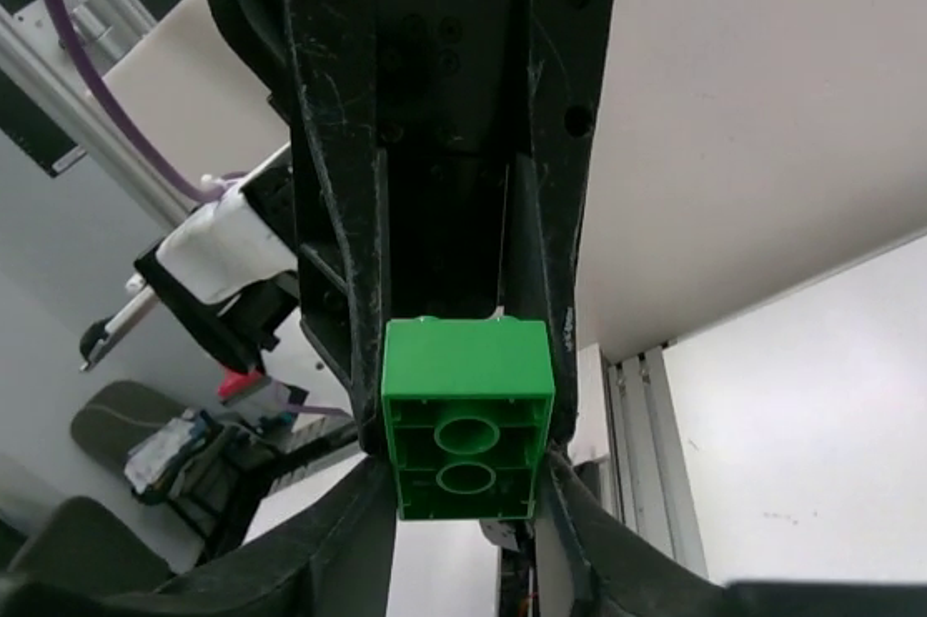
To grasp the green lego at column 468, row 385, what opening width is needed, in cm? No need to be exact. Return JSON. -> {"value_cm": 3}
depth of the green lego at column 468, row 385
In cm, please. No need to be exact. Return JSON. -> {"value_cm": 12}
